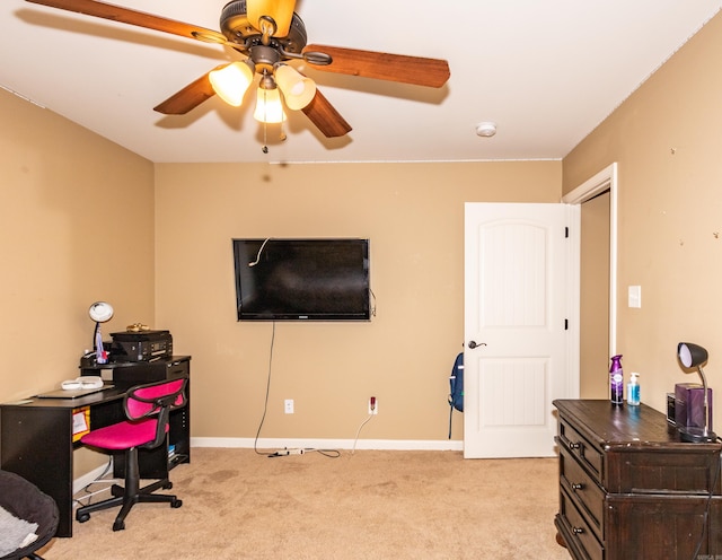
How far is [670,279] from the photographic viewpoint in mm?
2152

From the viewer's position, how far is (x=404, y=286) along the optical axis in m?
3.90

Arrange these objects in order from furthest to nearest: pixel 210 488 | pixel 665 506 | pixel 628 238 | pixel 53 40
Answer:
pixel 210 488, pixel 628 238, pixel 53 40, pixel 665 506

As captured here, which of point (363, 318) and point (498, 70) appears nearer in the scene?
point (498, 70)

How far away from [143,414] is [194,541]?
30.8 inches

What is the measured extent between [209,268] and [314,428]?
1717 millimetres

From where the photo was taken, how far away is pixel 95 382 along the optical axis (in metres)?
2.96

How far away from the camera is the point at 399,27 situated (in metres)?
1.96

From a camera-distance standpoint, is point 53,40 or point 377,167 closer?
point 53,40

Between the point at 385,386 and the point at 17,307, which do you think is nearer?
the point at 17,307

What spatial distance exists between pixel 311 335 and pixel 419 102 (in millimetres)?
2153

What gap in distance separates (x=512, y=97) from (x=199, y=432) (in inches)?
145

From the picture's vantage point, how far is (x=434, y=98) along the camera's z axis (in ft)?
8.72

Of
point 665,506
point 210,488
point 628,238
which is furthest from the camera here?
point 210,488

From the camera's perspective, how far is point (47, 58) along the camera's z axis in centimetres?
224

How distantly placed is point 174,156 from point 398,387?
2812 millimetres

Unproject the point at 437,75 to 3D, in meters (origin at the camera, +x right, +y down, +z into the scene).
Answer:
(0.26, -0.71, 1.54)

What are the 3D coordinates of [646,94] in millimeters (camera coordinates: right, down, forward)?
(1537, -998, 2379)

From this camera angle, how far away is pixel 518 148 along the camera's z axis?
3.56 meters

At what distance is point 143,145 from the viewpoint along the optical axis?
11.7ft

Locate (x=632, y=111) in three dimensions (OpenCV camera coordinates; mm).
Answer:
(1557, -968, 2539)

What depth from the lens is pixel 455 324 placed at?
12.8 feet

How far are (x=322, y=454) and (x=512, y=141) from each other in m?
2.98
